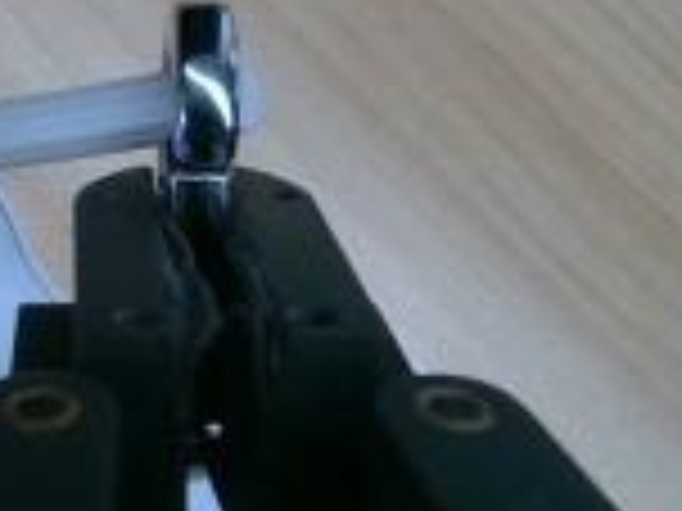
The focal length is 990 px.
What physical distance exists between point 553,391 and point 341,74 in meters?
0.100

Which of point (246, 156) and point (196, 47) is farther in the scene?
point (246, 156)

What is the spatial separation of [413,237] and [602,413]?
66mm

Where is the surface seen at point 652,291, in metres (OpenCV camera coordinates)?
(0.080, 0.009, 0.288)

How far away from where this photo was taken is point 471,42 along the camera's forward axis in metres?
0.284

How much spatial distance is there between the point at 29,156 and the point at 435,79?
20.3 centimetres

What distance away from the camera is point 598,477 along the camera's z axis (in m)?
0.278

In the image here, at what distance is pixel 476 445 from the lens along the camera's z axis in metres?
0.072

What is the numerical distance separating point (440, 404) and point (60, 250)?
0.186m

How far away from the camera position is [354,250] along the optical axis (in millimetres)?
268

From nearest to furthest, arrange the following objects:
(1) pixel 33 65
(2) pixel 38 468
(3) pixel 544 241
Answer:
(2) pixel 38 468
(1) pixel 33 65
(3) pixel 544 241

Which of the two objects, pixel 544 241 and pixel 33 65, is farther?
pixel 544 241

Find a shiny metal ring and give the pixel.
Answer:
(200, 83)

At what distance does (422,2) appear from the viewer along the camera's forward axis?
0.281m

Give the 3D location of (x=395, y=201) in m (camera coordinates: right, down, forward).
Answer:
(0.013, -0.015, 0.273)

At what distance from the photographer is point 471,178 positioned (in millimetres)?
279

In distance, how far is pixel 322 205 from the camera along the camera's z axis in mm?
267

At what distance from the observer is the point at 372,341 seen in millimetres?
81
